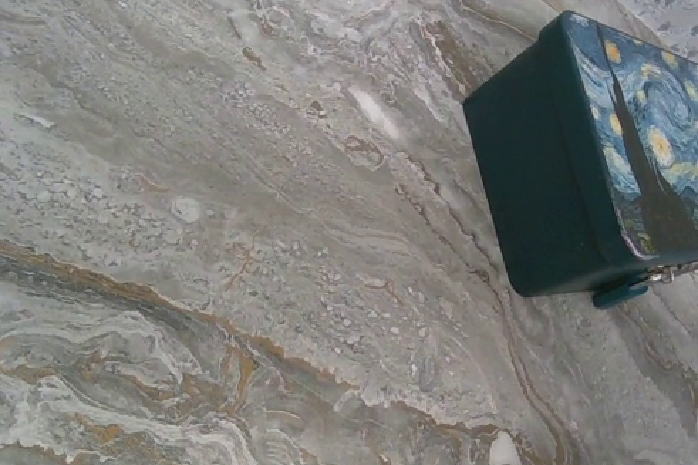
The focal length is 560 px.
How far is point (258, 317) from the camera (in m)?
0.214
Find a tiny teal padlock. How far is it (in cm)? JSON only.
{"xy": [621, 295], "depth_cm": 33.4}
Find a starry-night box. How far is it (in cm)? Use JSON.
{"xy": [621, 154], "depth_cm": 26.5}
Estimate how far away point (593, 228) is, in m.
0.258
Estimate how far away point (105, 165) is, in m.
0.195
